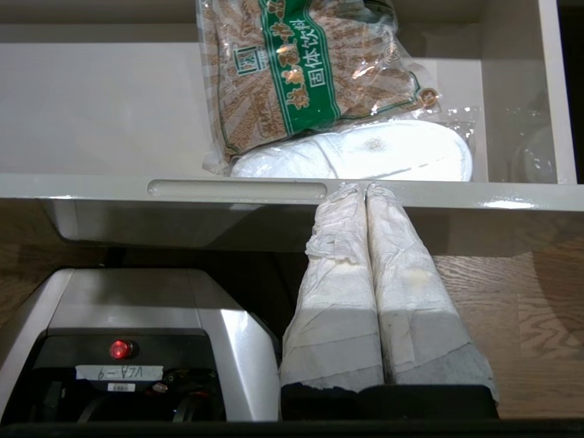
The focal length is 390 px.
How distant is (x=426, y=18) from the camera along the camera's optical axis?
0.43 m

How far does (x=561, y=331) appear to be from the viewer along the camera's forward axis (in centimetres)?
66.8

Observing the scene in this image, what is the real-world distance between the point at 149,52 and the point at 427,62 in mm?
325

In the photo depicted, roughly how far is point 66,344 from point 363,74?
56.2cm

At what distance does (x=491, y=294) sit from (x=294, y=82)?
0.56 meters

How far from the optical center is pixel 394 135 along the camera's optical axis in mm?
374

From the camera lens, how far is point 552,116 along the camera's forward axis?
254 millimetres

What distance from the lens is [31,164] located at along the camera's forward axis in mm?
478

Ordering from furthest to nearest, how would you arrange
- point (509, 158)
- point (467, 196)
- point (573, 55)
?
point (573, 55) → point (509, 158) → point (467, 196)

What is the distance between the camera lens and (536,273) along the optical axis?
27.58 inches

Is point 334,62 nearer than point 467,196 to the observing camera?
No

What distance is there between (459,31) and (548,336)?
22.25 inches

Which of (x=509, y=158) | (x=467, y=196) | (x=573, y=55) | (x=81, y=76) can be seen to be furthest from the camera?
(x=573, y=55)

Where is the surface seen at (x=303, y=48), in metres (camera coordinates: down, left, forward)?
(-0.165, -0.013, 0.383)

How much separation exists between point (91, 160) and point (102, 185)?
7.78 inches

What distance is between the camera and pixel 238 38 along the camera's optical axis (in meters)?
0.38

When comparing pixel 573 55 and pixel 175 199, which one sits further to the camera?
pixel 573 55

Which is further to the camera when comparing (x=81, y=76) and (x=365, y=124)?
(x=81, y=76)

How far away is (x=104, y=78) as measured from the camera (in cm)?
48.8

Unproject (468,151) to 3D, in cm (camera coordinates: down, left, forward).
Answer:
(-6.6, -17.2, 36.6)

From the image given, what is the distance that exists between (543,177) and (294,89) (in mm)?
238

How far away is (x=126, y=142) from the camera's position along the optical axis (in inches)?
18.37

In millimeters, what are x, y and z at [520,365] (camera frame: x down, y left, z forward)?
(264, -412, 666)
